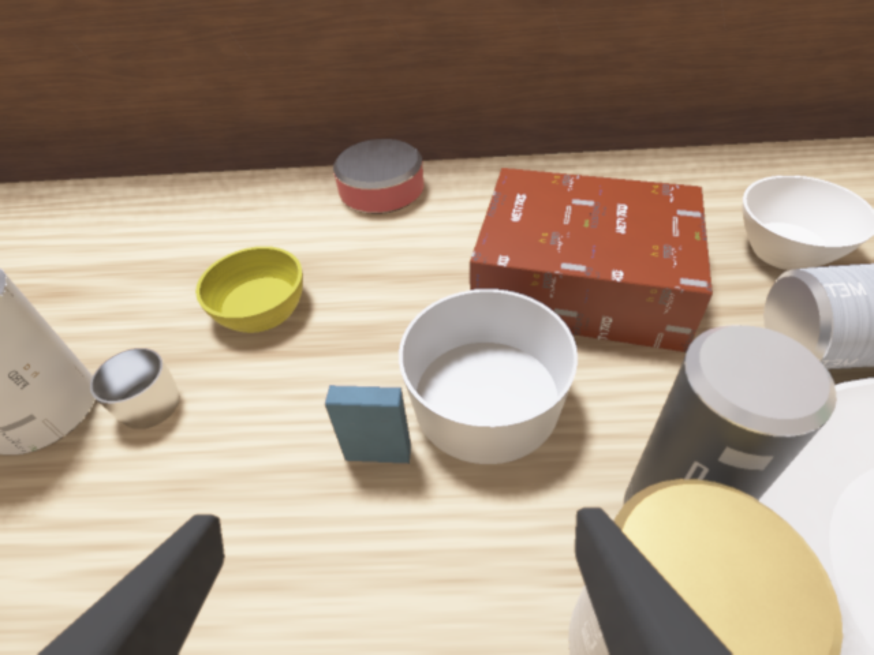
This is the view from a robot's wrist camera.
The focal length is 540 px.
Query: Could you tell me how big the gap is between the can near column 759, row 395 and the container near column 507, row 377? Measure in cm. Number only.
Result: 5
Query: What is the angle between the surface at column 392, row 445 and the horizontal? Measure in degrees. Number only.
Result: 90
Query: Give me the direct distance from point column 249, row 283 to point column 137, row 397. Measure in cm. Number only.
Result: 14
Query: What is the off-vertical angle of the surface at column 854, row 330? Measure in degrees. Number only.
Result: 33
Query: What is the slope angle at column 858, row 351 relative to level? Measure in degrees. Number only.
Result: 83
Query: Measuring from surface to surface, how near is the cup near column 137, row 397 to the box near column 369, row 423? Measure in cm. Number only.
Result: 12
